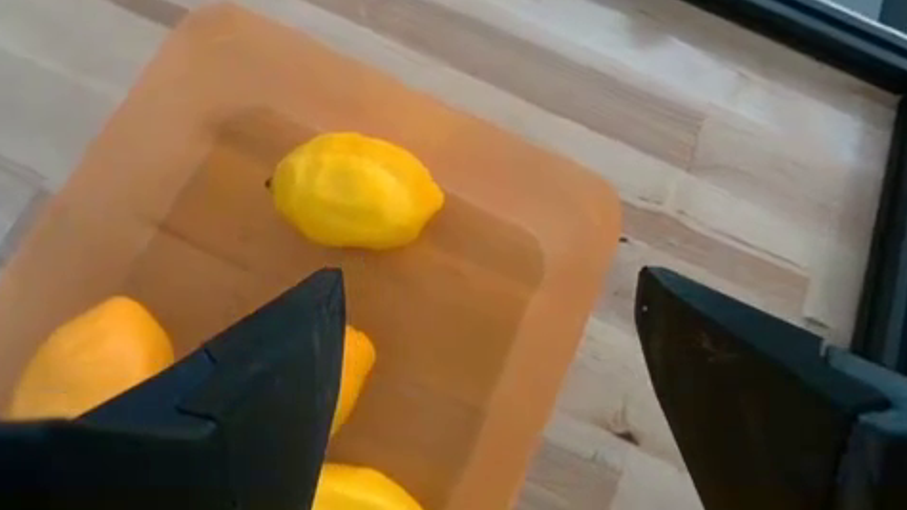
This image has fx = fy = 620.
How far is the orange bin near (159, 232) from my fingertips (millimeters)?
218 mm
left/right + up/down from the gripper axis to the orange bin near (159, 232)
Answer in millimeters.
140 mm left / 60 mm down
